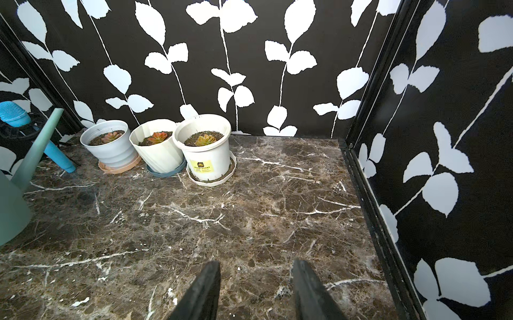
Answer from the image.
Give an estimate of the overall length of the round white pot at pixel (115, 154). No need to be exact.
The longest side of the round white pot at pixel (115, 154) is approximately 16cm.

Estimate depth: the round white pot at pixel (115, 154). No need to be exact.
Seen from the camera, the round white pot at pixel (115, 154) lies at a depth of 56cm.

